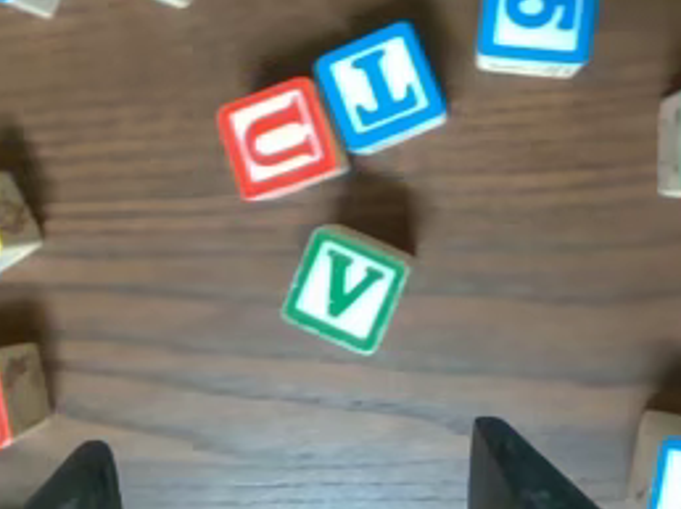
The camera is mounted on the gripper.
Tell me how wide the red-faced cube at x=286, y=154 is.
3.2 centimeters.
Where along the depth axis is the red-faced cube at x=286, y=154, counting from the camera?
25.6 centimeters.
